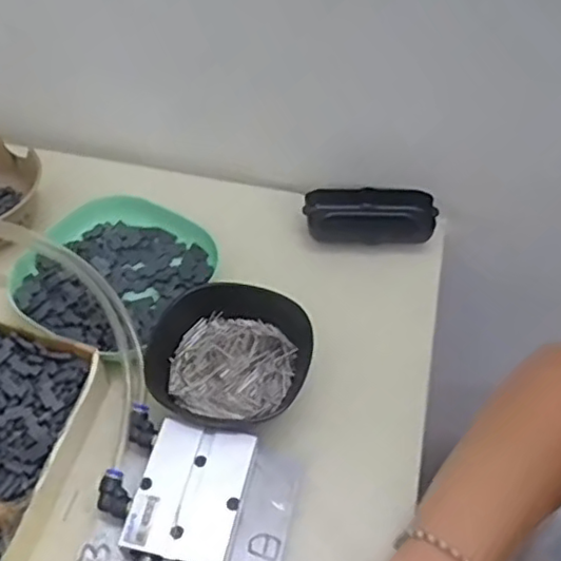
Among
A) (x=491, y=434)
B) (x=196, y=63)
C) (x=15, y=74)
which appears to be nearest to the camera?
(x=491, y=434)

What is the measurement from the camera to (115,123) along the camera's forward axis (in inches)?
25.67

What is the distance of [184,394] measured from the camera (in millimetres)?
460

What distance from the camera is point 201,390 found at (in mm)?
462

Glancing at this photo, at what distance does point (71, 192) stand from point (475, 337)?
0.42 metres

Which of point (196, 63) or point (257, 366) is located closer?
point (257, 366)

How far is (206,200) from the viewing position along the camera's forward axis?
24.25 inches

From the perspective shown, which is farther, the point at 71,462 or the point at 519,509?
the point at 71,462

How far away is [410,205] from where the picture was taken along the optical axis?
57.4 cm

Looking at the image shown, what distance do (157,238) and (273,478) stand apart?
23.1 cm

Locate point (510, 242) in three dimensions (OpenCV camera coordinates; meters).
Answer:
(0.187, -0.031, 0.543)

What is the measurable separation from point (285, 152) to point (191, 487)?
0.31m

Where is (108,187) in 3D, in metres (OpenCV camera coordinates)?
(-0.160, -0.087, 0.632)

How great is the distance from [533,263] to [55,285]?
1.255 ft

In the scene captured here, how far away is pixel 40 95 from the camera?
0.65 metres

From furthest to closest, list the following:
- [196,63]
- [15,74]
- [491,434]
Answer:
[15,74] > [196,63] > [491,434]

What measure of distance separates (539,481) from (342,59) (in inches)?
11.81

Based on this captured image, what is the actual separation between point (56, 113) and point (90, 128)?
34 millimetres

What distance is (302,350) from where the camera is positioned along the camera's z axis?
475mm

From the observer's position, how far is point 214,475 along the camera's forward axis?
1.367ft

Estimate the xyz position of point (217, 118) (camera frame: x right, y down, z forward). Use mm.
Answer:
(-56, -144, 604)

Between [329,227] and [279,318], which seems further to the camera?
[329,227]

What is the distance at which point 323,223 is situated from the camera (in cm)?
57.3
